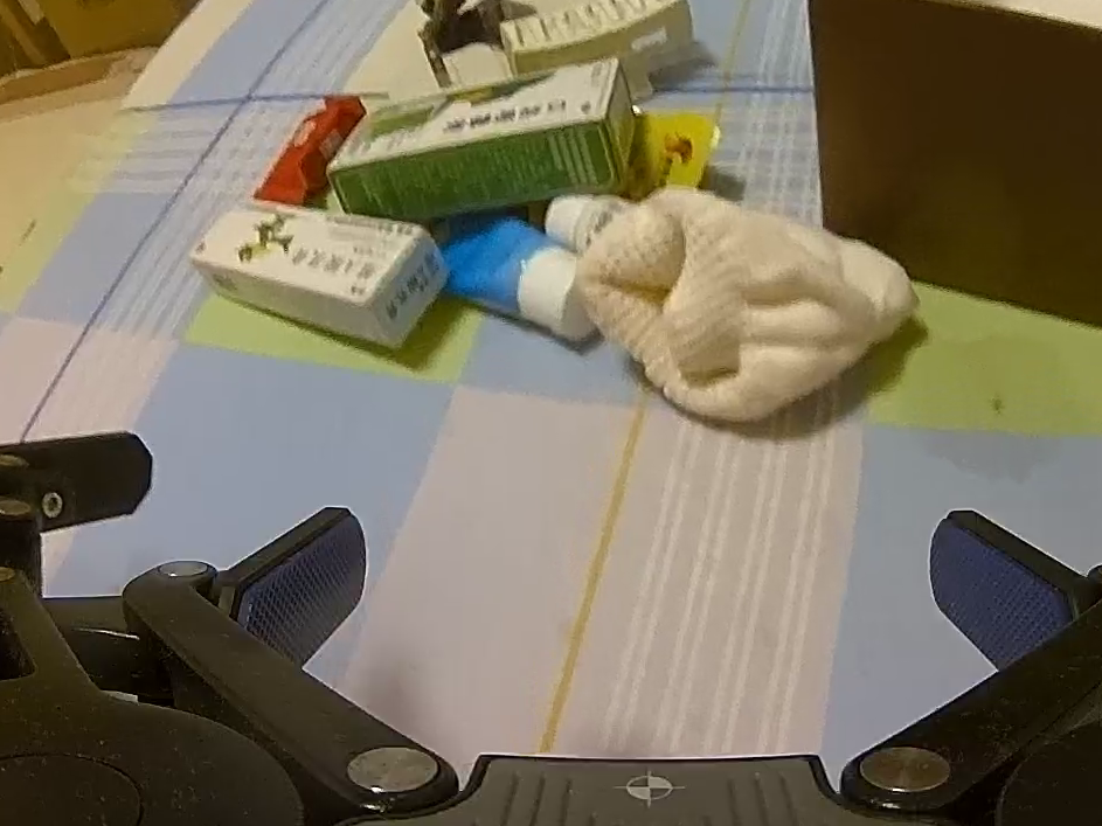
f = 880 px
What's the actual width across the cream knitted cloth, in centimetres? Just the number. 9.5
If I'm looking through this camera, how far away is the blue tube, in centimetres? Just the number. 31.9
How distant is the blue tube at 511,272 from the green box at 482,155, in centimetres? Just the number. 4.6
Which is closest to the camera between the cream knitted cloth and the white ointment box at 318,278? cream knitted cloth
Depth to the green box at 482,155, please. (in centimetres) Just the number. 32.3
